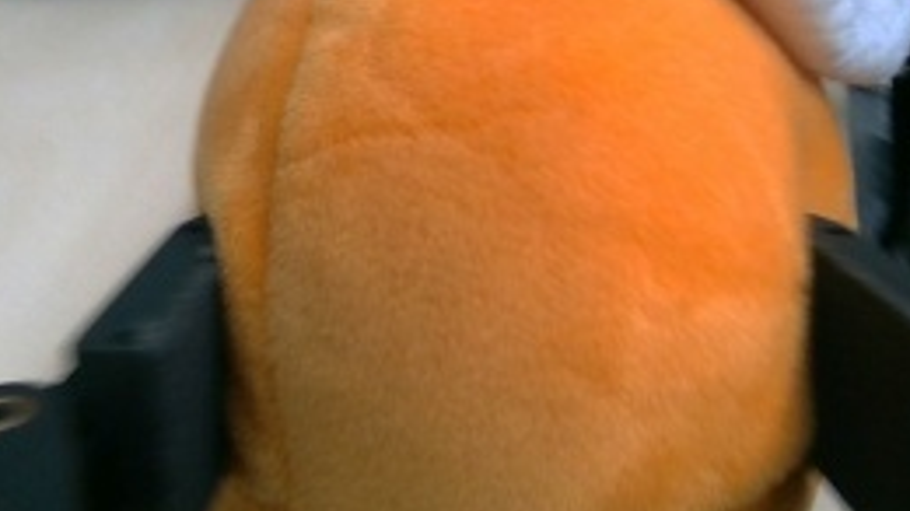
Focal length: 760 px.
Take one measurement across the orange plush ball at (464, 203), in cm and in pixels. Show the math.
True size ≈ 7.9 cm
Opposite edges: (201, 203), (848, 203)
Size in the image = 848 - 201 = 647 px
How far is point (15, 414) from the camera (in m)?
0.062
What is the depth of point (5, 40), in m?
0.216
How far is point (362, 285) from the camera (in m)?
0.071
